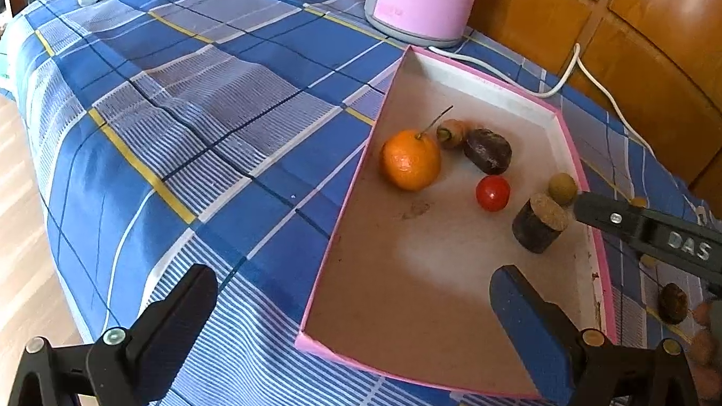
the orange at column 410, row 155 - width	3.7 centimeters
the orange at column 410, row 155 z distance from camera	19.5 centimeters
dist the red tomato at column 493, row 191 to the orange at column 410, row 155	6.4 centimeters
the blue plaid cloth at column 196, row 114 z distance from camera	22.4 centimeters
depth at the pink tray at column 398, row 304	15.9 centimeters
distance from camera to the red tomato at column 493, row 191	20.4 centimeters
